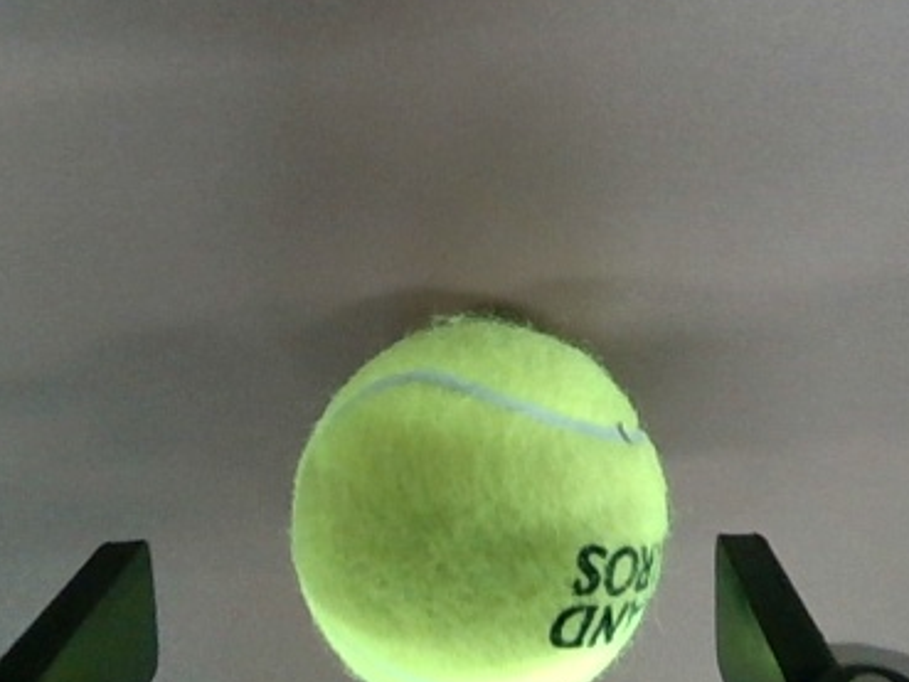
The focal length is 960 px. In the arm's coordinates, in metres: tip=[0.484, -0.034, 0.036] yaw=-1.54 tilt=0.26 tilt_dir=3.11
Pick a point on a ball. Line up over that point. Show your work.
Ball: pixel (479, 513)
Spot straight below the gripper: (435, 555)
Gap right in the picture ≈ 0.007 m
Gap up in the picture ≈ 0.016 m
Picture right, in the arm's axes = (cos(yaw), sin(yaw)) = (cos(-1.54), sin(-1.54)) = (0.031, -1.000)
Picture up, in the arm's axes = (-sin(yaw), cos(yaw)) = (1.000, 0.031)
Move = gap right * picture right + gap up * picture up = 0.007 * (0.031, -1.000) + 0.016 * (1.000, 0.031) = (0.016, -0.007) m
Goal = tip + move = (0.484, -0.034) + (0.016, -0.007) = (0.500, -0.041) m
Distance to move = sqrt(0.016^2 + (-0.007)^2) = 0.017 m
Lined up already (within 0.02 m)? 0.017 < 0.02, so yes
